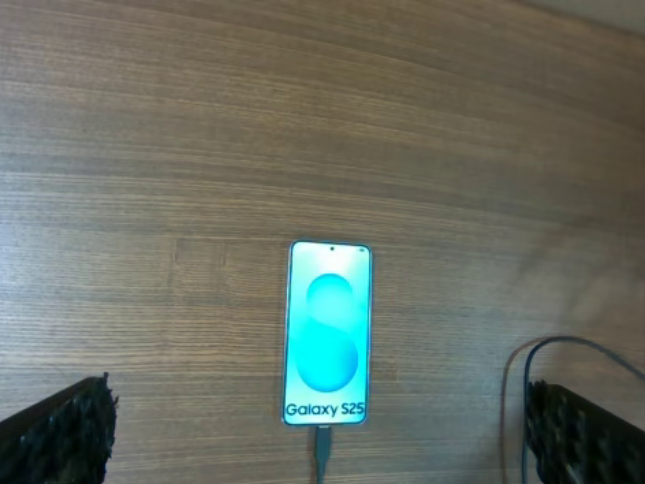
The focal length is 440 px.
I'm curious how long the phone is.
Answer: around 14.4 cm
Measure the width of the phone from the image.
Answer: around 7.0 cm
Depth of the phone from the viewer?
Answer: around 35.5 cm
